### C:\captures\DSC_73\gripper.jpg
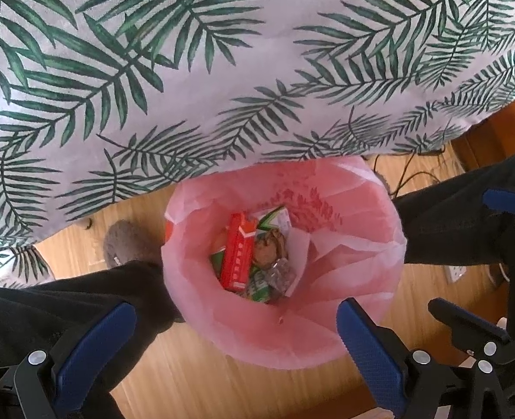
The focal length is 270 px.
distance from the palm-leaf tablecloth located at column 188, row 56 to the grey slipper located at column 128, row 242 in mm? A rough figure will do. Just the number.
507
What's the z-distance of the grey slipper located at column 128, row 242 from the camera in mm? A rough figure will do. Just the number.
538
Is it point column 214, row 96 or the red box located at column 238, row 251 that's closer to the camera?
point column 214, row 96
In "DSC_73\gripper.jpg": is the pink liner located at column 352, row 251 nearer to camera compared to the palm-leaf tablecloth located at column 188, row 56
no
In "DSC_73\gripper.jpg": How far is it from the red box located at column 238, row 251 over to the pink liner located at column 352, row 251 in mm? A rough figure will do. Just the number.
210
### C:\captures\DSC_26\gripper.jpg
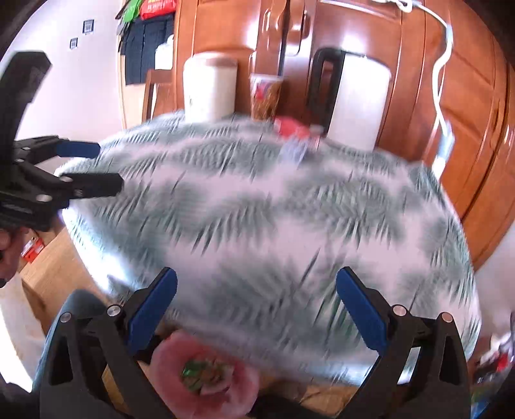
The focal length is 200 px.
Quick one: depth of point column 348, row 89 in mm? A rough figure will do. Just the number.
326
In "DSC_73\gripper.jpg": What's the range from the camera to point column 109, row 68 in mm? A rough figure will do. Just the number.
110
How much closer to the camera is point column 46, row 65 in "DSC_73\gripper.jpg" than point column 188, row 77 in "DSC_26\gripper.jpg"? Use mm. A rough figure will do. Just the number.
312
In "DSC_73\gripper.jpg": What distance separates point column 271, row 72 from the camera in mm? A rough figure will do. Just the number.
161
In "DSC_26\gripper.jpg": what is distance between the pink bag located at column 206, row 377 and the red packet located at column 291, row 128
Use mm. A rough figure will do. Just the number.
832
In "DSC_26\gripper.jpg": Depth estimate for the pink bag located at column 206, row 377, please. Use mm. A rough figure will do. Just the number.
530
